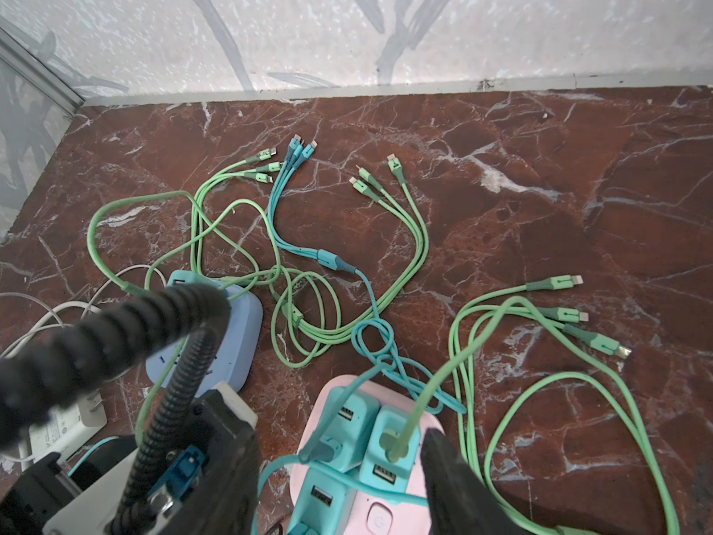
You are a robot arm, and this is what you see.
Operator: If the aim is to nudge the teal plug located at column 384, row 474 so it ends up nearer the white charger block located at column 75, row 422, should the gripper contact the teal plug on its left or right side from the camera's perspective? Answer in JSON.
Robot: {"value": "right"}
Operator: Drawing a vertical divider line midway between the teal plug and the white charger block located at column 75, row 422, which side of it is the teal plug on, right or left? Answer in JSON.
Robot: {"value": "right"}
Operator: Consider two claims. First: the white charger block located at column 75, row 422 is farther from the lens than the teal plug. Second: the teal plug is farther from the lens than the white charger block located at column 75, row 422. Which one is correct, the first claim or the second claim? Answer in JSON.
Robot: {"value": "the first claim"}
